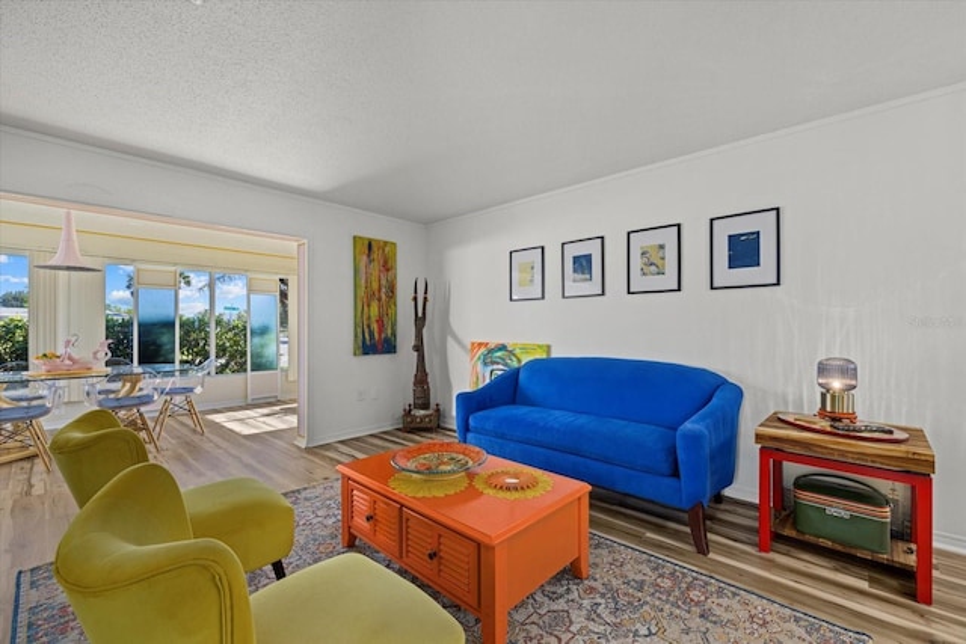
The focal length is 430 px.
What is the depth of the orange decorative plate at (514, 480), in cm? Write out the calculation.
Edges: (484, 480), (538, 480)
Physical size: about 27.0 cm
Size in the image = 538 - 484 = 54 px
Distance = focal length * physical size / size in the image = 430 * 27.0 / 54 = 215.0 cm
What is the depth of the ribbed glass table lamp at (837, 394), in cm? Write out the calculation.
Edges: (837, 357), (837, 421)
Physical size: about 36.5 cm
Size in the image = 421 - 357 = 64 px
Distance = focal length * physical size / size in the image = 430 * 36.5 / 64 = 245.2 cm
